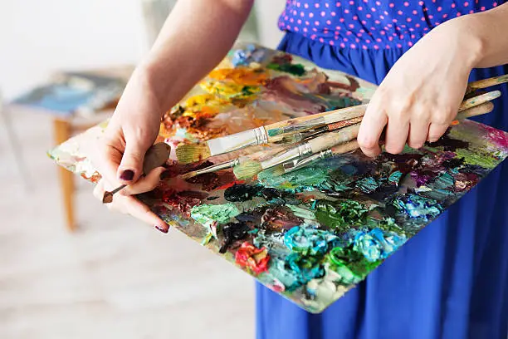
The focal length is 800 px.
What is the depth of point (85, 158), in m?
0.75
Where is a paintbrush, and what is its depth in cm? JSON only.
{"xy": [288, 128], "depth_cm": 70.6}
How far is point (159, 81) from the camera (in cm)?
76.2
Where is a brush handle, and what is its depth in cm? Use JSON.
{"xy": [346, 115], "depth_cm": 70.6}
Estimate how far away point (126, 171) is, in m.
0.67
